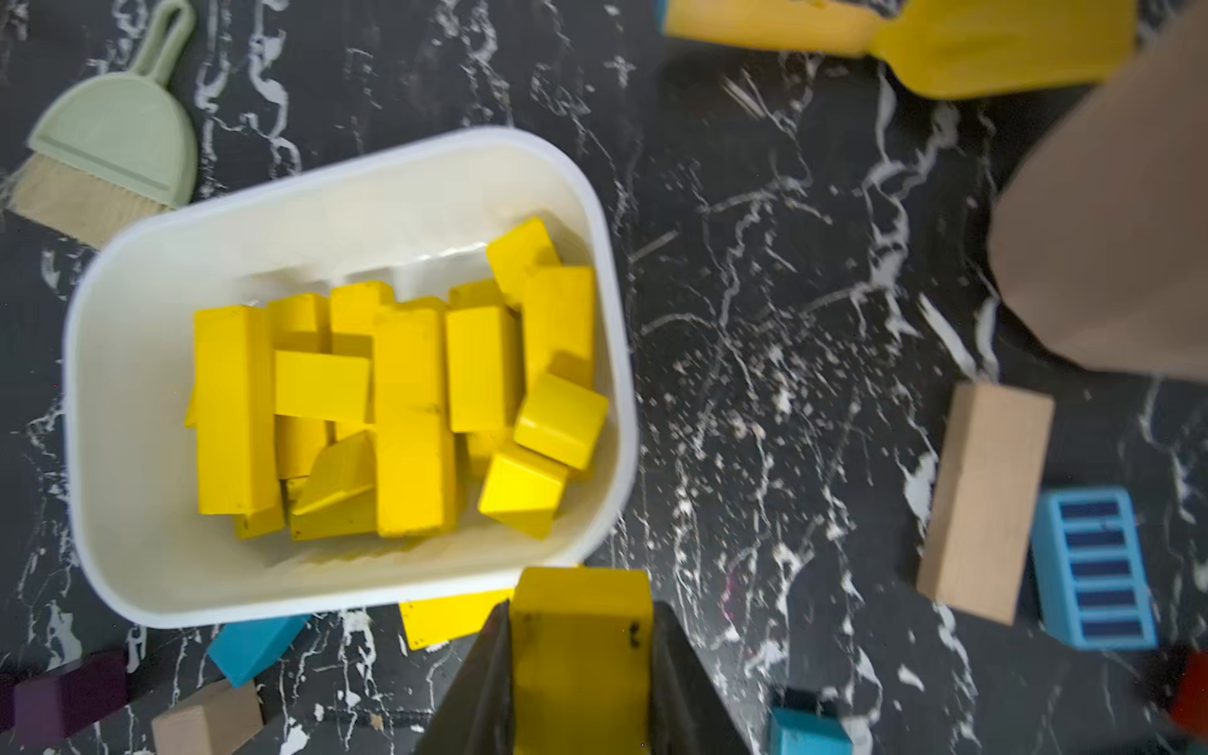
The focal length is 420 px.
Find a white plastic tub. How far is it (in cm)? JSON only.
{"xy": [396, 216], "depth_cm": 20.3}
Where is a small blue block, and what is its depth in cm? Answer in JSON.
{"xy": [249, 646], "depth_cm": 20.8}
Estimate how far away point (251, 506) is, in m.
0.20
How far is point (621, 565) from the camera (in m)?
0.21
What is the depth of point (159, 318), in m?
0.21
